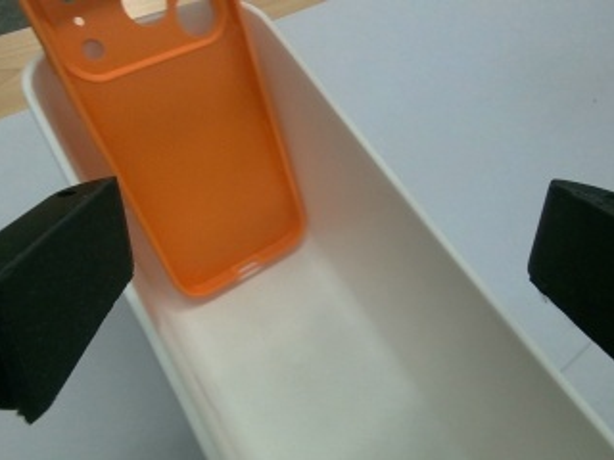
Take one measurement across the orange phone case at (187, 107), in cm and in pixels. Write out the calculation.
Real size ≈ 7.4 cm
Edge pixels: (104, 154), (257, 69)
Size in the image = √((257 − 104)² + (154 − 69)²) = 175 px
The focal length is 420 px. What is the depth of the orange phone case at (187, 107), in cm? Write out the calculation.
Depth = focal length × real size / size in the image = 420 × 7.4 / 175 = 17.8 cm
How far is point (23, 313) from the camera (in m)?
0.061
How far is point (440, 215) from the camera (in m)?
0.253
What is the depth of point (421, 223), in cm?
14.3
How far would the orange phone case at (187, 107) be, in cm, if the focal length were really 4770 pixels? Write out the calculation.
Depth = focal length × real size / size in the image = 4770 × 7.4 / 175 = 201.7 cm
